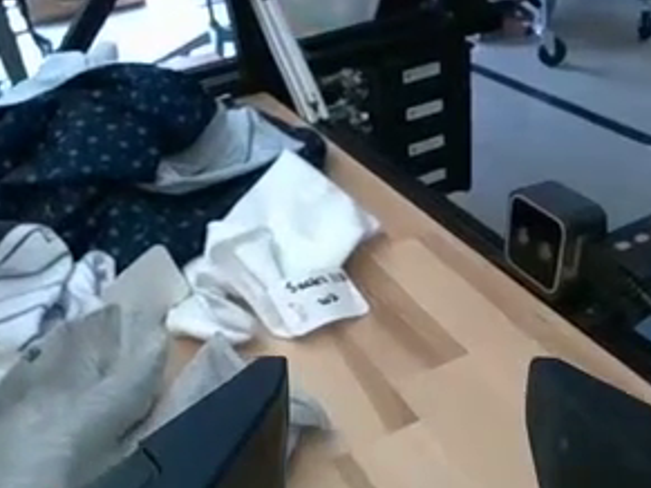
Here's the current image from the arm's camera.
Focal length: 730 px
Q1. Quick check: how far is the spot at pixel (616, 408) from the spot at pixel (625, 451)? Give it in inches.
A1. ~0.4 in.

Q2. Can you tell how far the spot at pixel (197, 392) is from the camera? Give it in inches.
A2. ~12.7 in.

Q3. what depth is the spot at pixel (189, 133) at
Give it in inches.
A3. ~18.6 in.

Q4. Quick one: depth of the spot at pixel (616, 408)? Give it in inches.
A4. ~3.3 in.

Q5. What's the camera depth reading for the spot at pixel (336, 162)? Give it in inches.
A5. ~21.8 in.

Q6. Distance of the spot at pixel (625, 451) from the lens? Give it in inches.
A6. ~2.9 in.

